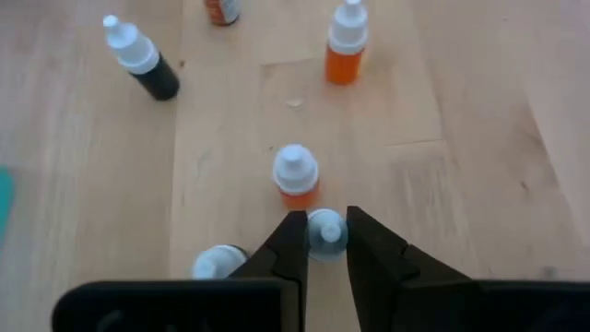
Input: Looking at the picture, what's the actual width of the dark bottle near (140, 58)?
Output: About 0.018 meters.
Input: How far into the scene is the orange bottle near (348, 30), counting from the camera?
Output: About 0.134 meters.
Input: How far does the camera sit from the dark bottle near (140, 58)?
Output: About 0.139 meters.
